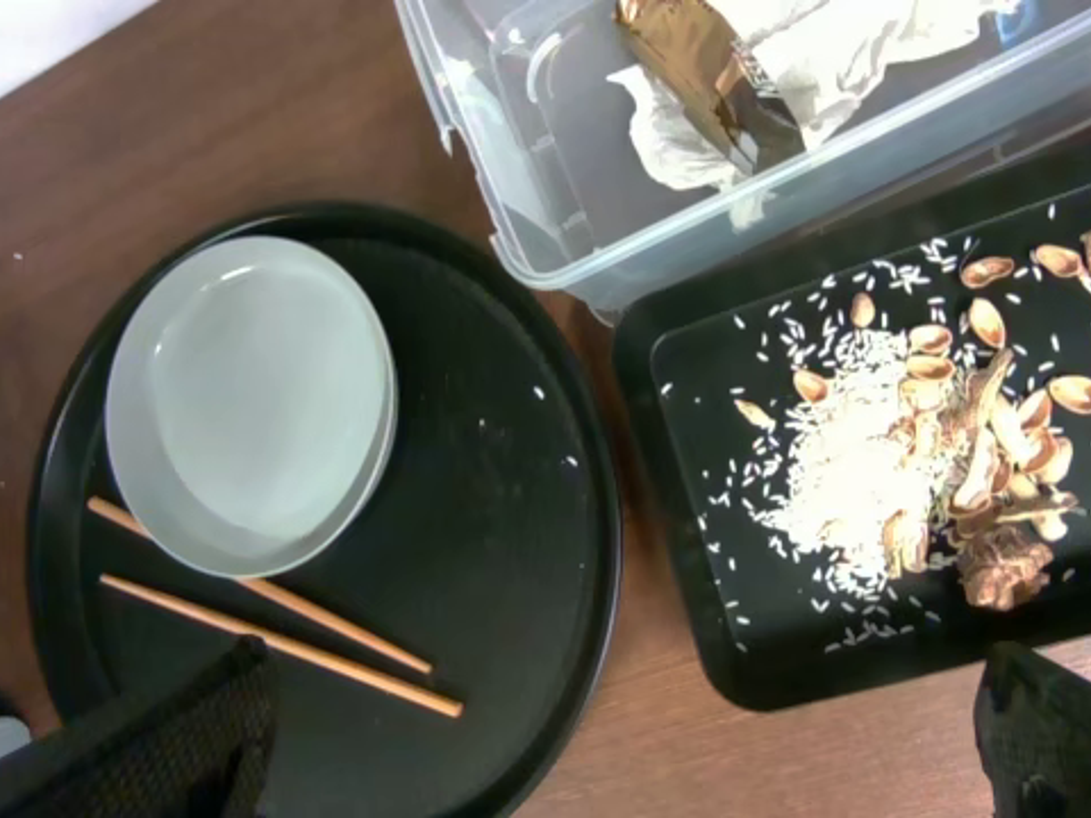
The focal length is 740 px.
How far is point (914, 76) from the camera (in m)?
0.343
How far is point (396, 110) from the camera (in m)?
0.423
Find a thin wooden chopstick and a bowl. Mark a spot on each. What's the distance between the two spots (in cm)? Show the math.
Thin wooden chopstick: at (171, 603), depth ≈ 42.3 cm
Bowl: at (253, 378), depth ≈ 42.3 cm
Gap across the image ≈ 13.9 cm
Depth gap = 42.3 - 42.3 = 0.0 cm
Total distance = √(gap across the image² + depth gap²) = √(13.9² + 0.0²) = 13.9 cm
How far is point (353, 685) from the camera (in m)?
0.394
